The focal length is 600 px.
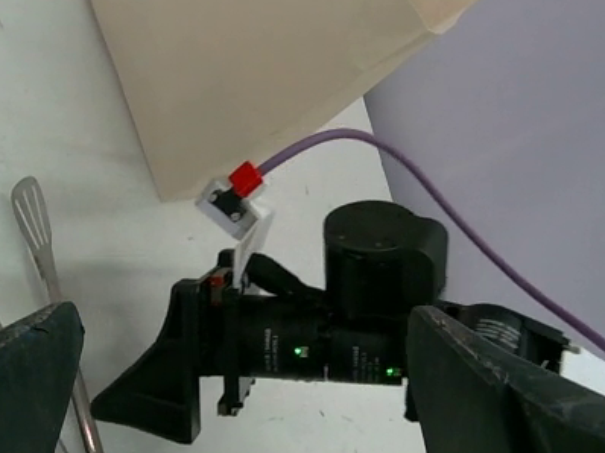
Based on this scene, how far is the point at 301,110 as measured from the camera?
1.593 feet

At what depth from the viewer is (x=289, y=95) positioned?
49.1 cm

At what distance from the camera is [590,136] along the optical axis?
0.804 metres

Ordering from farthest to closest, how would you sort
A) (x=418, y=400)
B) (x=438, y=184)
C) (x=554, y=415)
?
(x=438, y=184) → (x=418, y=400) → (x=554, y=415)

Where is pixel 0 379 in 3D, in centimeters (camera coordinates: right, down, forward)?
(-5.4, 2.7, 10.3)

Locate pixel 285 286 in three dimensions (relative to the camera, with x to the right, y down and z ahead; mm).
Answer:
(-12, 40, 393)

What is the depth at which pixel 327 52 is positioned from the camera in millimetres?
467

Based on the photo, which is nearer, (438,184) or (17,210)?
(17,210)

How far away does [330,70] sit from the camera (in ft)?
1.520

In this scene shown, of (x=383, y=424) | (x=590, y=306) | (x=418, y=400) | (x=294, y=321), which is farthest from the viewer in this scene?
(x=590, y=306)

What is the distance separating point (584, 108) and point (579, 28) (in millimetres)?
110

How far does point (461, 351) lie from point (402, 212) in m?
0.251

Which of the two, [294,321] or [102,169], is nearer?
[294,321]

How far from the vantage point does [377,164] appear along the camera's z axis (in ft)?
3.070

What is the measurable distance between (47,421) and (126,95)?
51.0 centimetres

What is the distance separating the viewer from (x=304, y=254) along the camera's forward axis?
71.7cm

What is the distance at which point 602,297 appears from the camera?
77.7 cm

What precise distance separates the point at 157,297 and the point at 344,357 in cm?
22.7

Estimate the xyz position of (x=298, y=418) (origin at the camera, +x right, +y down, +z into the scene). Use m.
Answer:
(-0.004, 0.198, 0.609)

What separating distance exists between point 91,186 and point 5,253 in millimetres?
107

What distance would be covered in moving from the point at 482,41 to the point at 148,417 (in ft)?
2.494

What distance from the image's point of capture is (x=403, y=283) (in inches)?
13.31

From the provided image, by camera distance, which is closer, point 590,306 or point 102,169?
point 102,169
